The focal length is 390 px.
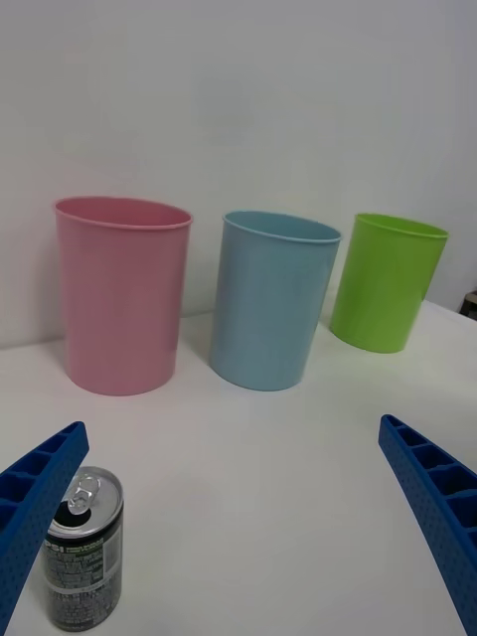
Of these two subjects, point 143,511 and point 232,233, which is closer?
point 143,511

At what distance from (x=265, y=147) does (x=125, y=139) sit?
0.243m

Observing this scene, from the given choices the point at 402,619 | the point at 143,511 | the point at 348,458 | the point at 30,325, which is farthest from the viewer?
the point at 30,325

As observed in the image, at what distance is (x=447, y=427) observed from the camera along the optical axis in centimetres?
52.9

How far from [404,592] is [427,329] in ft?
2.093

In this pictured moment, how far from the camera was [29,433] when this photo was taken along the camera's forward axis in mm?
424

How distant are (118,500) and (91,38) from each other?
0.513 m

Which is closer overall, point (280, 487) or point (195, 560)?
point (195, 560)

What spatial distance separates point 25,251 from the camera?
0.523 m

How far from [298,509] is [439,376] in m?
0.416

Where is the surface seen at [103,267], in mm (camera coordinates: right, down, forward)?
(-145, -57, 425)

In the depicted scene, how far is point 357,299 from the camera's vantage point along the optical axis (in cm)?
70.3

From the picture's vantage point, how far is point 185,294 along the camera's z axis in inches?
27.90

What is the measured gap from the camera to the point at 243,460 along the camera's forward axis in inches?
16.87

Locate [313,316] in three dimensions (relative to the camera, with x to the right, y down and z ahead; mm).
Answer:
(105, -5, 537)

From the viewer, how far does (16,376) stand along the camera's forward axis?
511mm

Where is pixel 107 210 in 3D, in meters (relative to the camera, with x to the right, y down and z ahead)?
(-0.177, -0.151, 0.533)

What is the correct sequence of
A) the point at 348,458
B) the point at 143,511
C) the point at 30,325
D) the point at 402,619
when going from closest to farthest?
the point at 402,619, the point at 143,511, the point at 348,458, the point at 30,325

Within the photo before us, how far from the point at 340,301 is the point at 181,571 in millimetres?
552

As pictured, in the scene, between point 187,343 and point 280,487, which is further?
point 187,343

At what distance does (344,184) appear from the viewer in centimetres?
79.8

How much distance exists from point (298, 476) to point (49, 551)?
0.850ft

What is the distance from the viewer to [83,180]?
0.527 m
